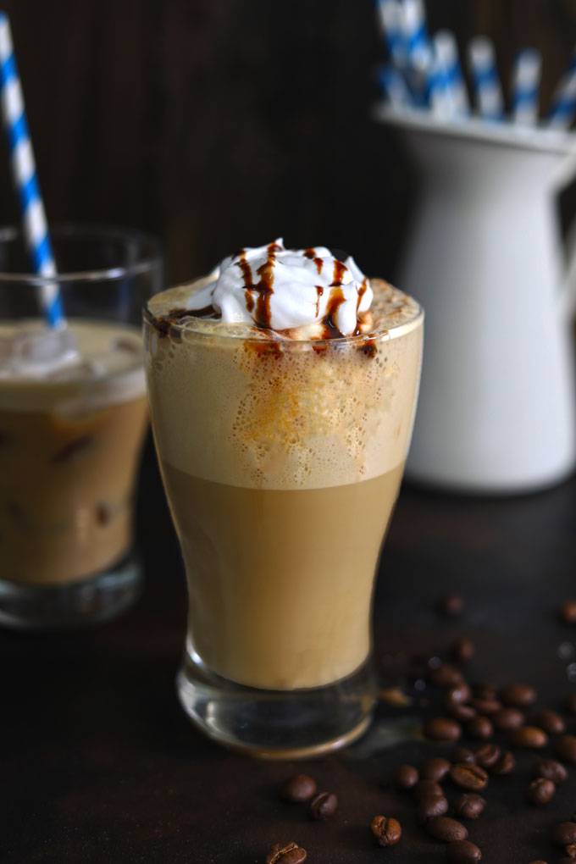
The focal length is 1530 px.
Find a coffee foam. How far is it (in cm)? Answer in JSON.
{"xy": [285, 399], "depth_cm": 43.7}
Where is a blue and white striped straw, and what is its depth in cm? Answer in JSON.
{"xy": [447, 79], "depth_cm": 62.8}
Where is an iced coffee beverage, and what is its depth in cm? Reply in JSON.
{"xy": [279, 483], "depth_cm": 44.8}
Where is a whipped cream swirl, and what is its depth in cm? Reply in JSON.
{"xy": [285, 290], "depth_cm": 43.5}
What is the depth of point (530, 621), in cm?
55.2
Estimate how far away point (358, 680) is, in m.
0.496
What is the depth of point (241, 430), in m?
0.442
